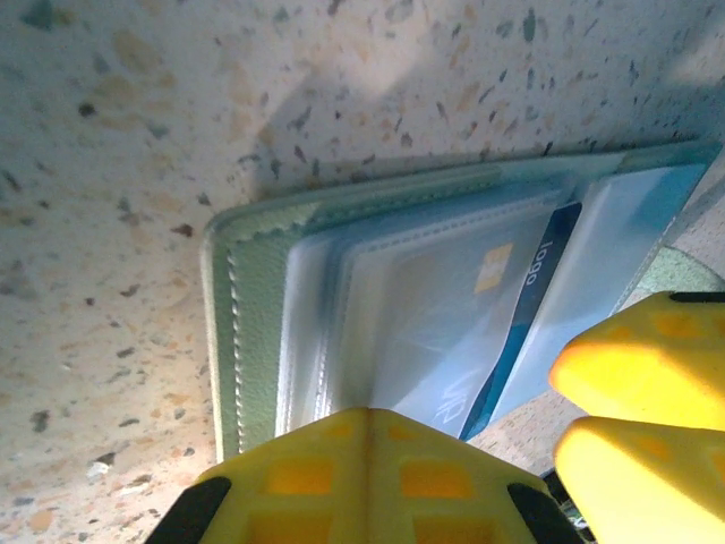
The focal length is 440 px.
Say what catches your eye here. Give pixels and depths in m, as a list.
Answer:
- blue credit card (532,295): 0.110 m

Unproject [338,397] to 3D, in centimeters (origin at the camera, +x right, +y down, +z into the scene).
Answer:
(-0.5, 2.4, 8.4)

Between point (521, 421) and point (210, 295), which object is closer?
point (210, 295)

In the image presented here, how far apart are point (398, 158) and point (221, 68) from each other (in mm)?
32

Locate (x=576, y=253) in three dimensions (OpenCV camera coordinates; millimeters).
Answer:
(56, -5, 114)

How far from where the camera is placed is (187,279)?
0.06m

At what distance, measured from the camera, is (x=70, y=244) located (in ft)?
0.17

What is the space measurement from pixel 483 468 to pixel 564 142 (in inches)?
2.79

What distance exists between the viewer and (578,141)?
10.0cm

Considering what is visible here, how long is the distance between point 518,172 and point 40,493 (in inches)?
4.06

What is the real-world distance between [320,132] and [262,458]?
0.166 feet

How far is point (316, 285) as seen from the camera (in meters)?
0.07

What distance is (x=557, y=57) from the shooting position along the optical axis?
0.263ft

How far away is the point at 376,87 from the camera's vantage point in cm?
6.3

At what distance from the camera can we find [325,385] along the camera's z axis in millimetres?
83

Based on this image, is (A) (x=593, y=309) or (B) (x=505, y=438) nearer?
(A) (x=593, y=309)

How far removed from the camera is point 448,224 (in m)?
0.08

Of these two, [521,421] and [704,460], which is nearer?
[704,460]
